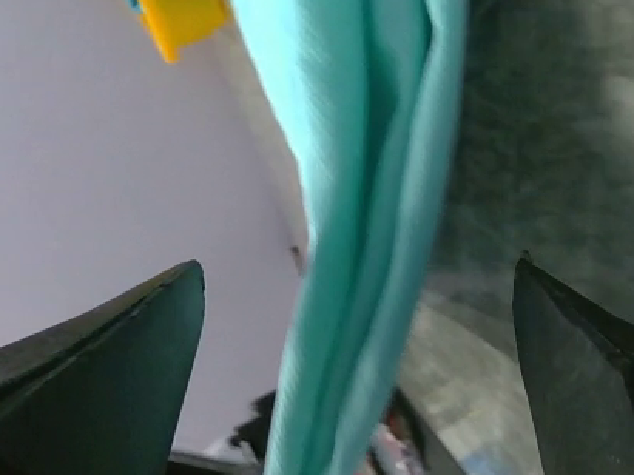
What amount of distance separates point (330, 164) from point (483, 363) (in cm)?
18.4

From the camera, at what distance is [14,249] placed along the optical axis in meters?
0.775

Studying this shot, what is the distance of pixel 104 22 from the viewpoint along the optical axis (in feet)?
2.356

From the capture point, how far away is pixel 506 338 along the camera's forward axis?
0.792 feet

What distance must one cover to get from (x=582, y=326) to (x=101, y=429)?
0.080 metres

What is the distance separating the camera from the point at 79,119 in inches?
29.36

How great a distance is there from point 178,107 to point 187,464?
24.41 inches

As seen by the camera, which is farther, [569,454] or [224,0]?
[224,0]

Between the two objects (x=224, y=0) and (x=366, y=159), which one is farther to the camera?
(x=224, y=0)

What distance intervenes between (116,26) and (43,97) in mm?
118

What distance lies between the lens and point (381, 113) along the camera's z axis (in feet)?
0.456

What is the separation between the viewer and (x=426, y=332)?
363 millimetres

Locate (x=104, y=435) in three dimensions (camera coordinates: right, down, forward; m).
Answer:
(-0.034, 0.031, 0.102)

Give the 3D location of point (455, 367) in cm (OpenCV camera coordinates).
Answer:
(7.7, 7.2, 33.6)

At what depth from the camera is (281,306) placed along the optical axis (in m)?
0.907

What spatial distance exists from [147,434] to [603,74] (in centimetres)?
11.6

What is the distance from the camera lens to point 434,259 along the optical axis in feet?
0.938

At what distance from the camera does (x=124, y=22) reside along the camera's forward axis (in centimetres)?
72.3

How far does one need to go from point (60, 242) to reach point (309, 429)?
0.712m

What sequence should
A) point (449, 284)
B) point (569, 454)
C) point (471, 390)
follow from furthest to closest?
point (471, 390) > point (449, 284) > point (569, 454)

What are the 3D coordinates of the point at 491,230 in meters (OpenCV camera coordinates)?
(0.062, -0.002, 0.210)

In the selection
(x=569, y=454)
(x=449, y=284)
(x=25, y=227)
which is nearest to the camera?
(x=569, y=454)

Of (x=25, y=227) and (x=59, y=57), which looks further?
(x=25, y=227)
